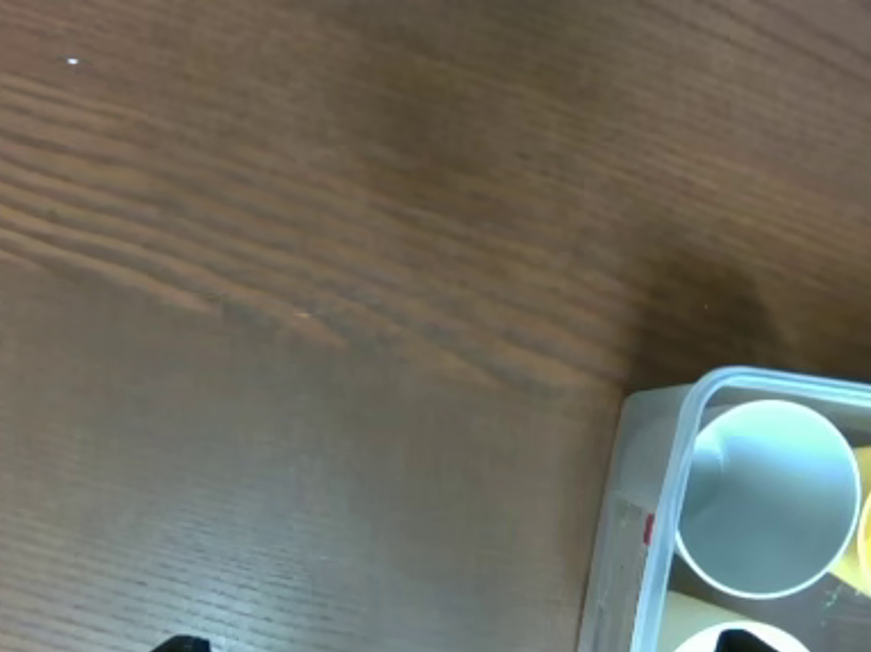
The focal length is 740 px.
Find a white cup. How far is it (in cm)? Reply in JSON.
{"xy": [774, 496], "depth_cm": 32.5}
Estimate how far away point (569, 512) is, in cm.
36.4
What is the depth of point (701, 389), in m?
0.270
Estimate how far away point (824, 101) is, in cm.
37.3
